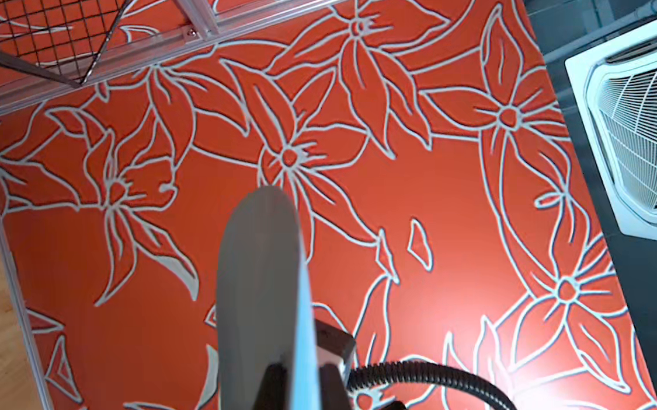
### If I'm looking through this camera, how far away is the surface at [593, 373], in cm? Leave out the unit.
72.0

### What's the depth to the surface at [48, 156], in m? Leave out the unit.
0.642

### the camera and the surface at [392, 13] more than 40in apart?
No.

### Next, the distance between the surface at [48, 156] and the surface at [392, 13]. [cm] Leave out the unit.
64.3

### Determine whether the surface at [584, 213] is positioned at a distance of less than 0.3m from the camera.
No.

